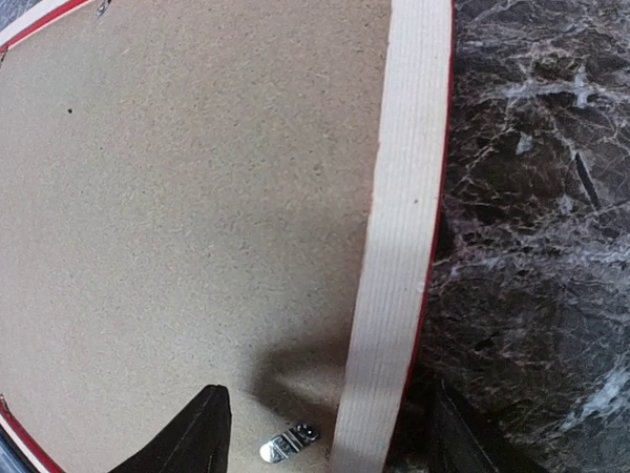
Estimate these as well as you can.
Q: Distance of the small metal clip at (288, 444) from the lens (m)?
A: 0.097 m.
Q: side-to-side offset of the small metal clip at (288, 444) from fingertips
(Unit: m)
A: 0.012 m left.
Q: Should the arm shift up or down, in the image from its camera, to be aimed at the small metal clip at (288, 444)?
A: Down.
